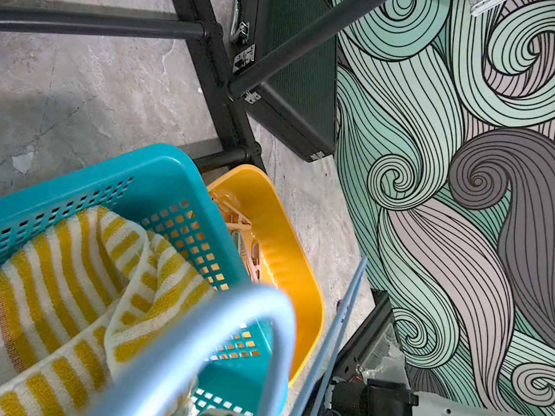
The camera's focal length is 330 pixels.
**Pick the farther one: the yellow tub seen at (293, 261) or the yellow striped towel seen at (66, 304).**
The yellow tub.

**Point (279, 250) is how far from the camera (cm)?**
Roughly 47.9 cm.

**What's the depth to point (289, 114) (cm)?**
Roughly 52.2 cm.

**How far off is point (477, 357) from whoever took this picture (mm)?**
Roughly 731 mm.

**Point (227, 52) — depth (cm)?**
Roughly 47.3 cm.

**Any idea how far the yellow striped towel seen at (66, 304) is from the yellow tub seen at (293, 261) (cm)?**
Roughly 30.3 cm.

